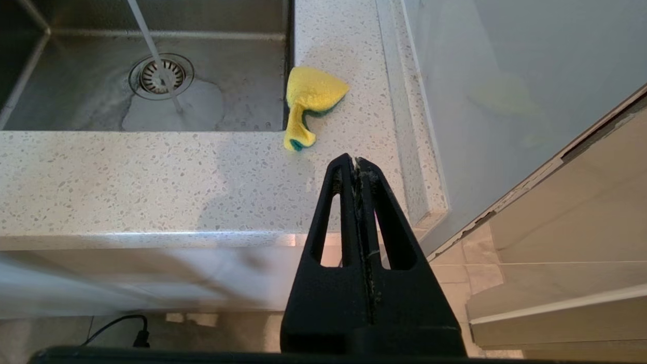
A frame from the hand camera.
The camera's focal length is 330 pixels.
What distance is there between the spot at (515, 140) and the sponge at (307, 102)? 16.4 centimetres
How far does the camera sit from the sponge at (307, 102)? 27.5 centimetres
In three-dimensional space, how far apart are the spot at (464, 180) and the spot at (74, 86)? 65.6 centimetres
